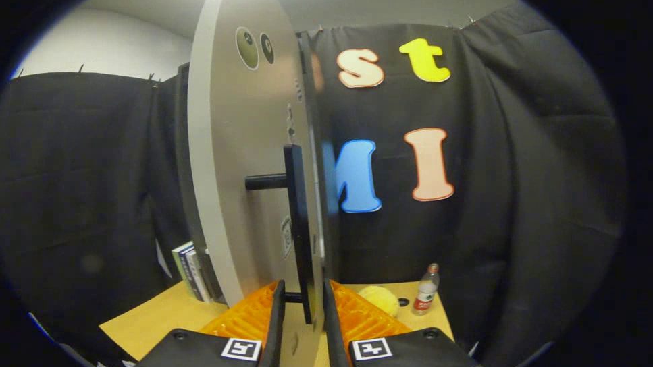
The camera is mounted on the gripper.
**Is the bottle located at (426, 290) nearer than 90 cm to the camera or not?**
Yes.

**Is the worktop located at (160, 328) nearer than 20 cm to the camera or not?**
No.

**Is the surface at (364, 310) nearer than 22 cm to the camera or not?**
Yes.

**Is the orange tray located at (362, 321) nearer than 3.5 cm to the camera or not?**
No.

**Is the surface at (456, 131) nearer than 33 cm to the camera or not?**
No.

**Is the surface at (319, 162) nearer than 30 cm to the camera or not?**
No.

